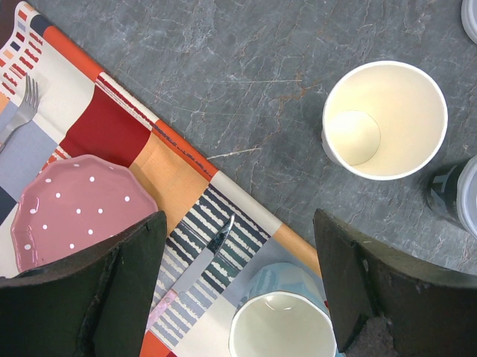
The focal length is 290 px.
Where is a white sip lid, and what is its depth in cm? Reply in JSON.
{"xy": [464, 207], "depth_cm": 22.0}
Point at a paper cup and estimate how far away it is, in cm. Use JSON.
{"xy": [384, 111], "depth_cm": 28.4}
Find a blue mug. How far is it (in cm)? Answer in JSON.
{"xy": [280, 320], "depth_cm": 31.1}
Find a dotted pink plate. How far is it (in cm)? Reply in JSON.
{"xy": [85, 198], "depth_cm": 35.7}
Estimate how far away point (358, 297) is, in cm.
9.3
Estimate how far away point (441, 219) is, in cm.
31.3
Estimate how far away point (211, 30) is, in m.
0.344
